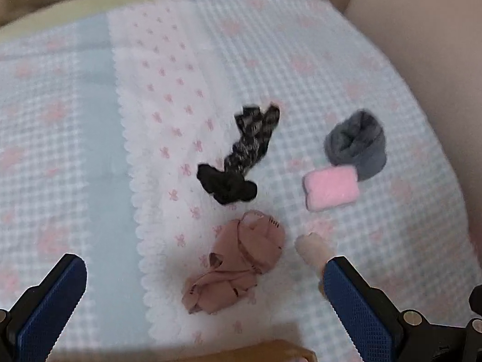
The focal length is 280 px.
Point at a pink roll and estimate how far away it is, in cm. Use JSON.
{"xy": [332, 186], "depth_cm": 32.0}
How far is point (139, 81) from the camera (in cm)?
42.3
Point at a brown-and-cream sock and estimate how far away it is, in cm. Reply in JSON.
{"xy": [311, 248], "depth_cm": 32.2}
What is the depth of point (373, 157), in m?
0.324
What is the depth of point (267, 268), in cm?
31.1
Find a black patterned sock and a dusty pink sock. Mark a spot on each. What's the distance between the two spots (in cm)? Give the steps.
Black patterned sock: at (243, 159), depth ~ 34.5 cm
Dusty pink sock: at (238, 264), depth ~ 30.1 cm
Difference across the image ~ 11.9 cm
Depth difference = 34.5 - 30.1 = 4.4 cm
Distance = sqrt(difference across the image**2 + depth difference**2) = sqrt(11.9**2 + 4.4**2) = 12.7 cm
